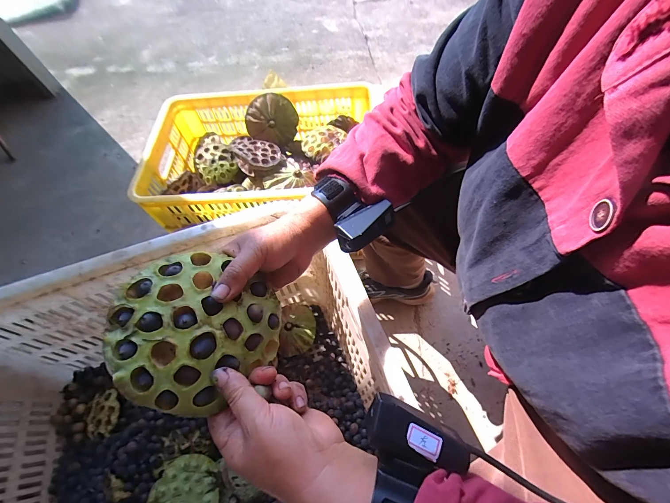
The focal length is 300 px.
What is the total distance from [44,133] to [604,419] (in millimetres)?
1747

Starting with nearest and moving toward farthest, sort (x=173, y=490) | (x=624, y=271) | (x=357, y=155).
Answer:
(x=624, y=271), (x=357, y=155), (x=173, y=490)

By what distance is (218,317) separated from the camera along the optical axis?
0.258m

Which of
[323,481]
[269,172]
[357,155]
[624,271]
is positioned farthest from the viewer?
[269,172]

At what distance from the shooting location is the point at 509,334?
25.1 centimetres

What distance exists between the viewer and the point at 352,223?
305 mm

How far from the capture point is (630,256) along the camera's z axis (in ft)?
0.531

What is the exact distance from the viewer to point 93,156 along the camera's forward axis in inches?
44.48

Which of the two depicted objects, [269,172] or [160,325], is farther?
[269,172]

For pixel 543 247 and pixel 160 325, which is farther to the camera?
pixel 160 325

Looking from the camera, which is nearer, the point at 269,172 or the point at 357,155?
the point at 357,155

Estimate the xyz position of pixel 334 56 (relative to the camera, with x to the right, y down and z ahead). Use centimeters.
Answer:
(-0.1, -92.3, 139.9)

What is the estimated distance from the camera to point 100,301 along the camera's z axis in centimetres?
52.5

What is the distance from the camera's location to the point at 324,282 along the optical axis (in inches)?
25.09

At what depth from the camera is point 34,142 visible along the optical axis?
3.756 feet

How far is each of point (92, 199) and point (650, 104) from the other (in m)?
1.315

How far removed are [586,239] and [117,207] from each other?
3.998 ft

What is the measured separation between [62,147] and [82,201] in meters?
0.340

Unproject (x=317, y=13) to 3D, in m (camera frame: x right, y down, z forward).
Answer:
(-0.098, -1.330, 1.655)

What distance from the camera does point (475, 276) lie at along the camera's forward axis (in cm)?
27.4

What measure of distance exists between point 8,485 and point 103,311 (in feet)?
1.106

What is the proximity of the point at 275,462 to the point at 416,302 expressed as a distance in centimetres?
63.8

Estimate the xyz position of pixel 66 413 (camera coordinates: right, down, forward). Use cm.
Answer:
(-57.9, 34.8, 63.7)
